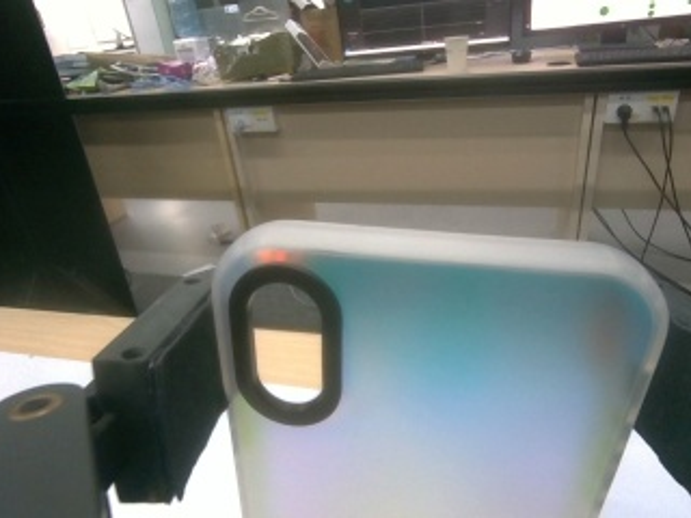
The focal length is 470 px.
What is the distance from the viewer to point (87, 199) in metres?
1.357

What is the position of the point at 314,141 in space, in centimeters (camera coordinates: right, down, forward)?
(-10.4, -39.9, 160.2)

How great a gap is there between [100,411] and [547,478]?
7.6 cm

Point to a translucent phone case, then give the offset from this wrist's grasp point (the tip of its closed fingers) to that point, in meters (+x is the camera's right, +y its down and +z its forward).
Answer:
(443, 378), offset (0.001, 0.013, -0.035)

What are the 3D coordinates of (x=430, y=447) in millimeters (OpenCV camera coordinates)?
(15, 34, 83)

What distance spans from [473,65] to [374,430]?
1.542 metres

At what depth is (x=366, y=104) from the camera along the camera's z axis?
58.63 inches

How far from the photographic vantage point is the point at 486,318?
0.071 metres

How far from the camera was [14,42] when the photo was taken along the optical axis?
118.5 centimetres

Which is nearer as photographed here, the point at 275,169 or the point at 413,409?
the point at 413,409

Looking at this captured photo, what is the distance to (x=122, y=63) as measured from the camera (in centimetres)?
185.4

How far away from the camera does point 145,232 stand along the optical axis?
2.484 meters

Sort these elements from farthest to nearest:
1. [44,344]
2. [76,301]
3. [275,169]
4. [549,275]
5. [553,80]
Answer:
[275,169] → [76,301] → [553,80] → [44,344] → [549,275]

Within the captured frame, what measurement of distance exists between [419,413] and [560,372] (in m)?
0.024

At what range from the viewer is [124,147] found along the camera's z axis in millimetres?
1817

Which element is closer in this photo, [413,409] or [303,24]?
[413,409]

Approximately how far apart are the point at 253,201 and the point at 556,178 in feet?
3.502

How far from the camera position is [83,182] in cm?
133.3
